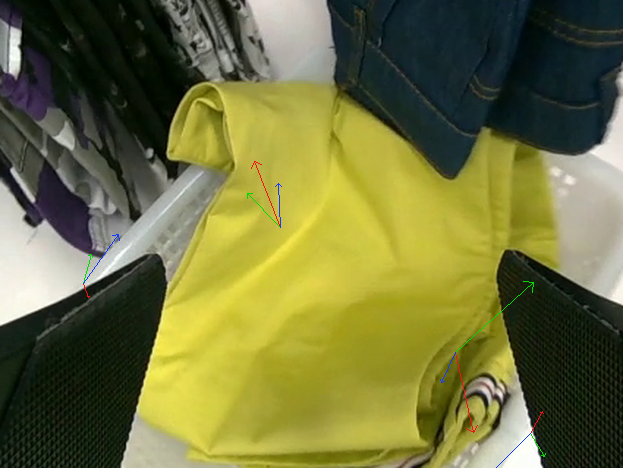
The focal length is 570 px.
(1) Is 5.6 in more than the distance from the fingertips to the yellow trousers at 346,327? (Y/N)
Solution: N
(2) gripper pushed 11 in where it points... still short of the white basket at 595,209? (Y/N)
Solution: N
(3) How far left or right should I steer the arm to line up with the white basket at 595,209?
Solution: right 6.7 in
